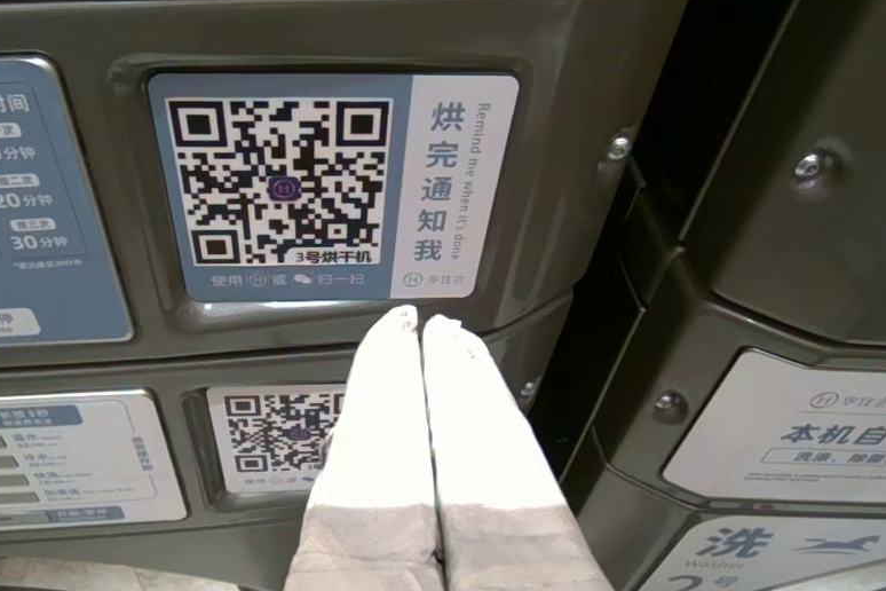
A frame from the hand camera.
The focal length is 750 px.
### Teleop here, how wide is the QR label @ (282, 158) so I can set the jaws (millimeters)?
~65 mm

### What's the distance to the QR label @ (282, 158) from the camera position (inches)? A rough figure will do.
~9 in

